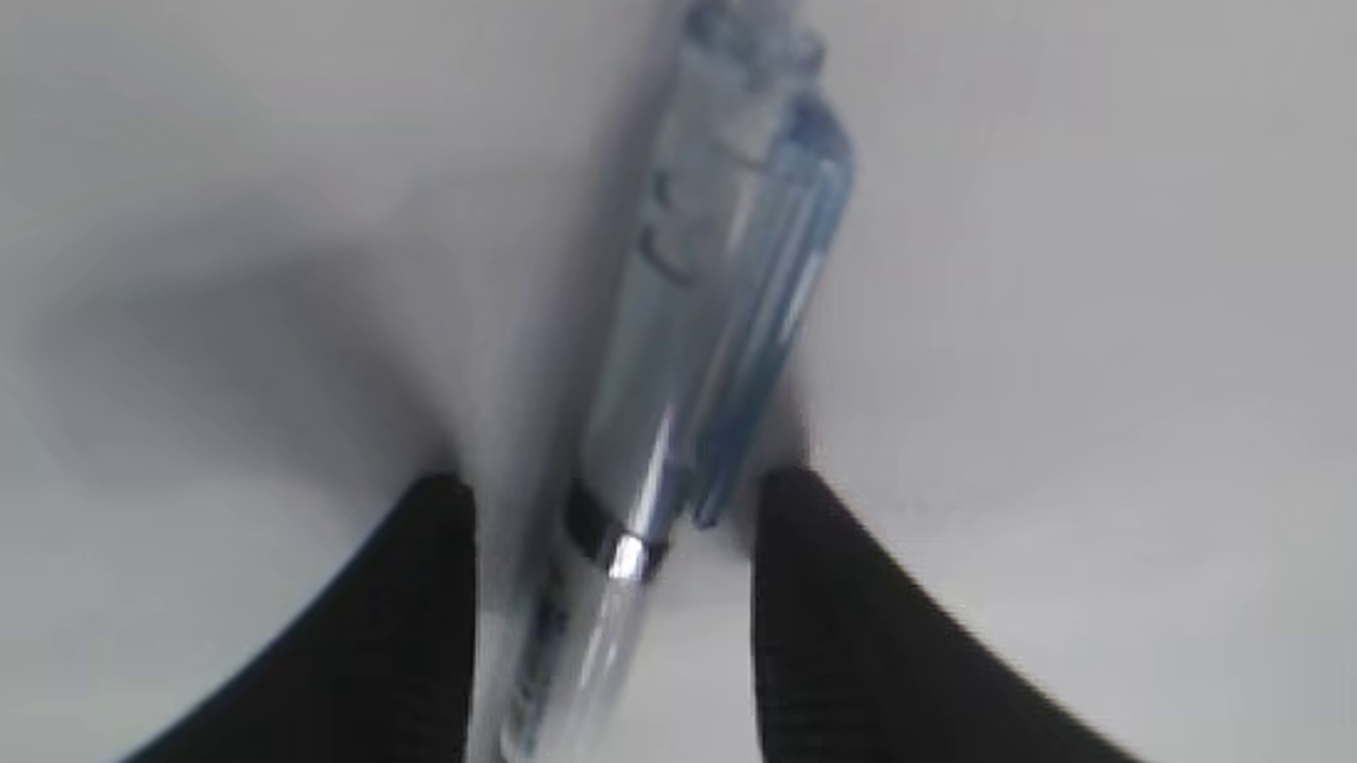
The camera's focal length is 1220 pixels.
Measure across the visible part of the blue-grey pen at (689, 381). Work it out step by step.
Real size ≈ 1.5 cm
Endpoints: (605, 359), (763, 400)
Apparent size = √((763 - 605)² + (400 - 359)²) = 163 px
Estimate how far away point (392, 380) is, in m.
0.104
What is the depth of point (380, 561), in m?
0.097
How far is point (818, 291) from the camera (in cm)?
10.2
